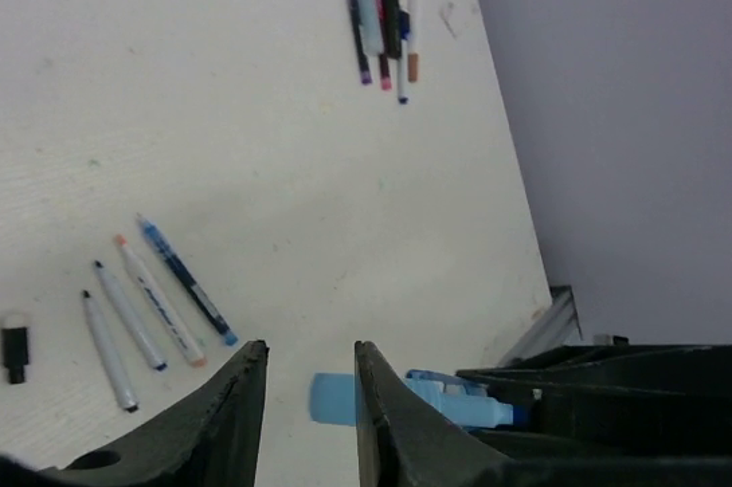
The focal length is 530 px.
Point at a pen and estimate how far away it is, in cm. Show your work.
Location: (112, 362)
Endpoints: (84, 290), (131, 412)
Size in pixels = sqrt((131 - 84)^2 + (412 - 290)^2) = 131 px
Actual size: about 8.8 cm
Distance = focal length * actual size / size in pixels = 530 * 8.8 / 131 = 35.6 cm
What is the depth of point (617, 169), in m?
0.728
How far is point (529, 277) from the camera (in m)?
0.765
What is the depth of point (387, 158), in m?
0.559
